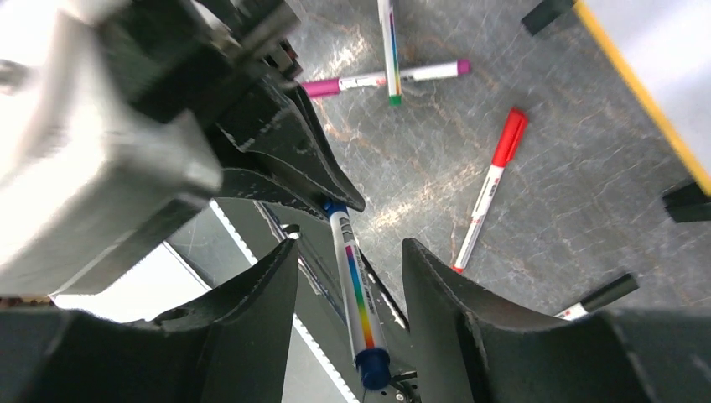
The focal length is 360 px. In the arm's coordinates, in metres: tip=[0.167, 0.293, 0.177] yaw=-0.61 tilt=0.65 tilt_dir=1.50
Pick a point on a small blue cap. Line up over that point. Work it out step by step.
Small blue cap: pixel (374, 357)
Where the gripper would land: (354, 240)
Offset right in the image: about 0.026 m
Offset up in the image: about -0.011 m
Image right, in the arm's axes = (cos(yaw), sin(yaw)) = (cos(-0.61), sin(-0.61)) = (0.820, -0.573)
Image up, in the arm's axes = (-sin(yaw), cos(yaw)) = (0.573, 0.820)
Move = offset right * image right + offset up * image up = 0.026 * (0.820, -0.573) + (-0.011) * (0.573, 0.820) = (0.015, -0.024) m
New position = tip + move = (0.167, 0.293) + (0.015, -0.024) = (0.182, 0.269) m
Length of the move = sqrt(0.015^2 + (-0.024)^2) = 0.028 m
Already lined up (within 0.02 m)? 0.028 >= 0.02, so no
